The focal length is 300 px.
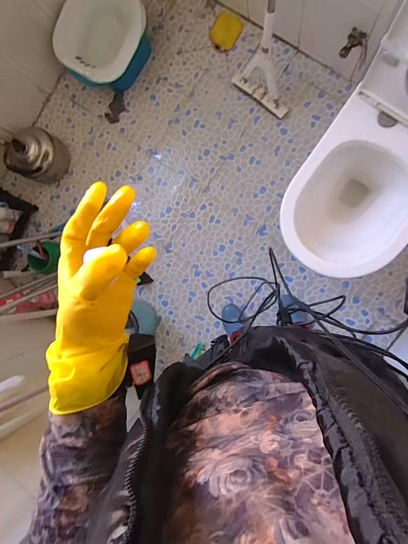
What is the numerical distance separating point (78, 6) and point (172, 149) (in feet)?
1.967

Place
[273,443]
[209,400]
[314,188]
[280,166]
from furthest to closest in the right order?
[280,166] → [314,188] → [209,400] → [273,443]

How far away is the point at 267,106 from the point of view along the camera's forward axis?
116.1 centimetres

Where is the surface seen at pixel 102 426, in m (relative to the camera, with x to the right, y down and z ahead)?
(-0.100, 0.152, 0.301)

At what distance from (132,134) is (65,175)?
362mm

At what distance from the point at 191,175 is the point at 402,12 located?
874 mm

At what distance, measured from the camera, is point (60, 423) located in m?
0.291

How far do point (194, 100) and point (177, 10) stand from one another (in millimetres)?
362

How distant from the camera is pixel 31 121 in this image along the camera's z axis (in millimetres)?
1342

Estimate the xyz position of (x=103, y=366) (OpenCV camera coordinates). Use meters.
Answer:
(-0.096, 0.092, 0.295)

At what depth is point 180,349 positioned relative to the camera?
4.271 ft

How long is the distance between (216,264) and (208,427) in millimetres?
1014

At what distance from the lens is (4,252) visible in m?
1.332

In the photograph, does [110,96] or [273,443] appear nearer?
[273,443]

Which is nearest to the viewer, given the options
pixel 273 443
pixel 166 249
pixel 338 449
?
pixel 338 449

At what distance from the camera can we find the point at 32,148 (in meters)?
1.238

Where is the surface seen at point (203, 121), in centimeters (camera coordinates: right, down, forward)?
(-0.2, -63.1, 124.8)

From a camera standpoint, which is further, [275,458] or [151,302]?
[151,302]

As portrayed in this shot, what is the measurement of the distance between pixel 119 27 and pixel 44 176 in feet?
2.197

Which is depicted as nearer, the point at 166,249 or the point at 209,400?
the point at 209,400

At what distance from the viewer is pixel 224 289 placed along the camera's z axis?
125.4 centimetres

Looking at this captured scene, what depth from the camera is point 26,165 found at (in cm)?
127.6

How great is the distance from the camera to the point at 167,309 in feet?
4.290
